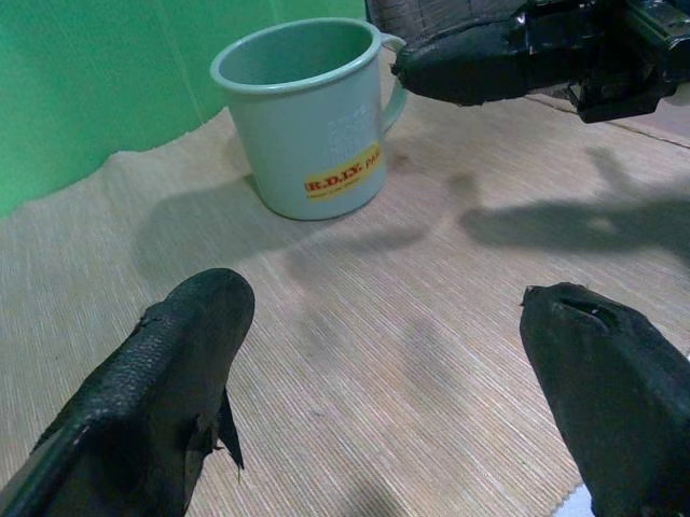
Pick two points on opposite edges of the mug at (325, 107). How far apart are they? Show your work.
True span ≈ 10.7 cm
Opposite edges: (292, 23), (365, 204)
Span in pixels = √((365 − 292)² + (204 − 23)²) = 195 px
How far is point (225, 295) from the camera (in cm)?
8.9
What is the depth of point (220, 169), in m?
0.289
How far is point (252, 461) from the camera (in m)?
0.161
